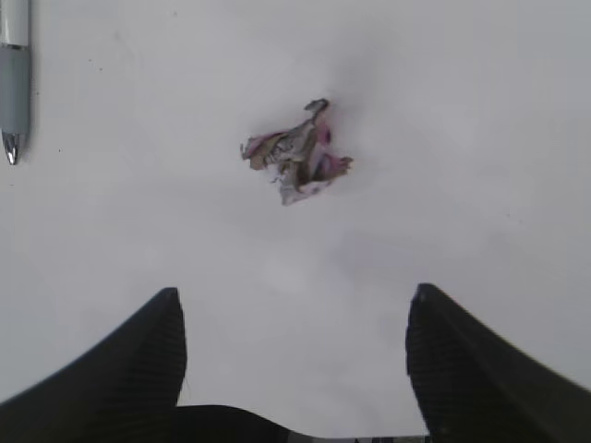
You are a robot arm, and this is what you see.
* **farther from lens, the surface at (453, 214) or the surface at (166, 420):** the surface at (453, 214)
* **the surface at (275, 362) or the surface at (122, 38) farther away:** the surface at (275, 362)
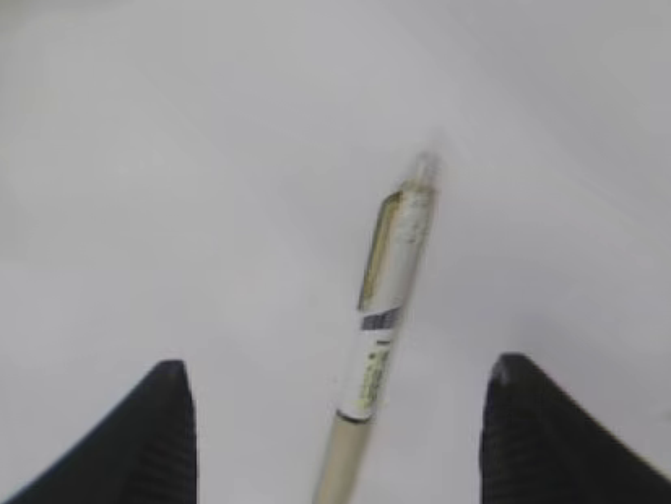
* **farther from lens, the surface at (15, 208) or the surface at (356, 90):** the surface at (15, 208)
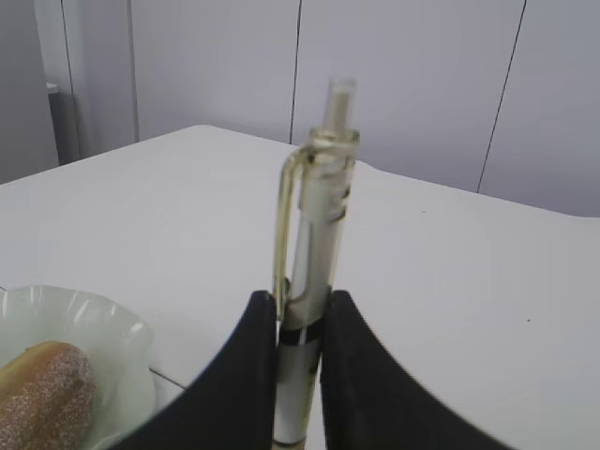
* **farther from lens, the surface at (254, 170) or the surface at (209, 313):** the surface at (254, 170)
